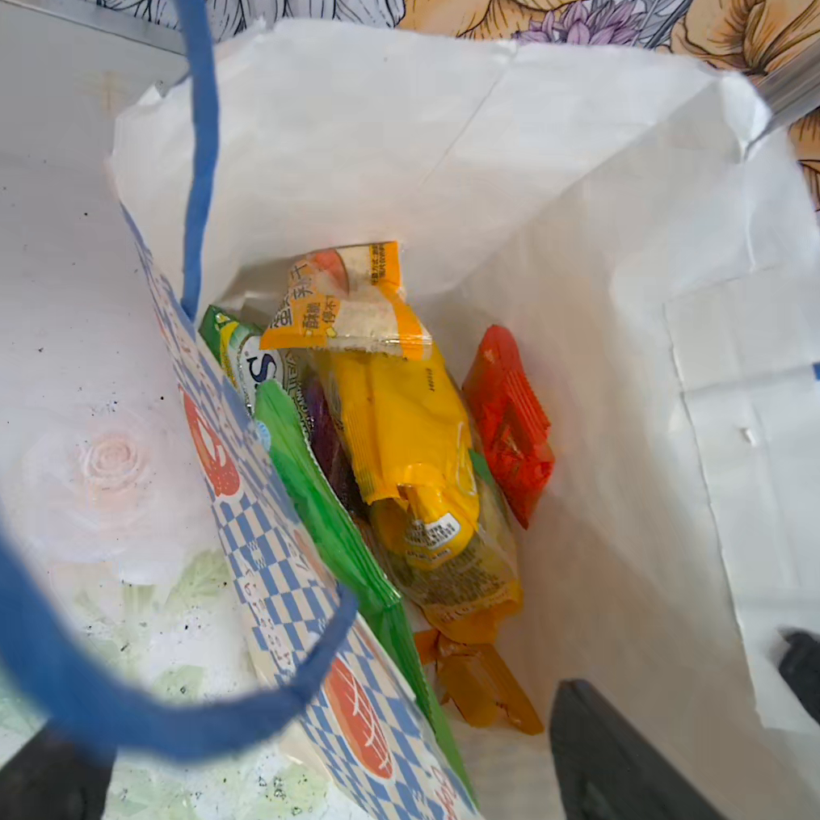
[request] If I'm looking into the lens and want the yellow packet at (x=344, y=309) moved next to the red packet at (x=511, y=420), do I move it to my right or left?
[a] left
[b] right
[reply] a
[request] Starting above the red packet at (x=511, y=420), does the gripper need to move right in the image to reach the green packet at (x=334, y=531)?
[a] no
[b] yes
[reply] a
